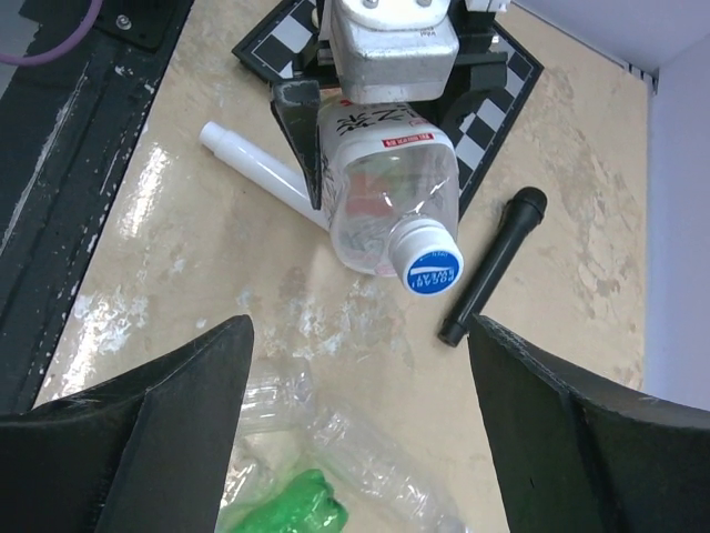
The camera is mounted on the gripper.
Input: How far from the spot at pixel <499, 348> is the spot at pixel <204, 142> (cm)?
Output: They're about 39.9 centimeters apart.
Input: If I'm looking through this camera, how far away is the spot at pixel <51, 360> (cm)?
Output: Roughly 36.5 centimeters.
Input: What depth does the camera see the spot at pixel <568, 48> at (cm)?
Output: About 69.2 centimeters from the camera.
